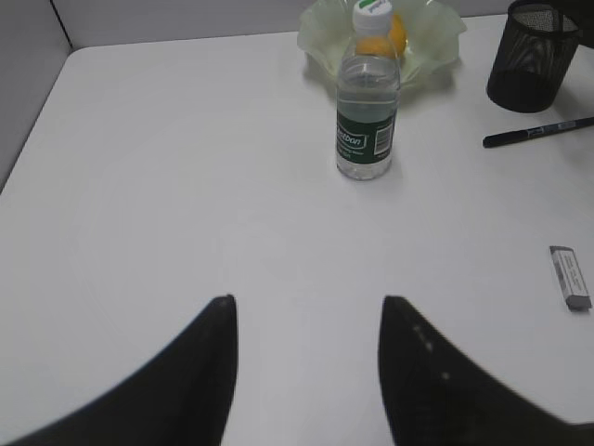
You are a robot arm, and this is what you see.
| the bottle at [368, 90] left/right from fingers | 5.7 cm to the right |
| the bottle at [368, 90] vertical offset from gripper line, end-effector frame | 2.8 cm up |
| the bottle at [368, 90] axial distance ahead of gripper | 31.1 cm |
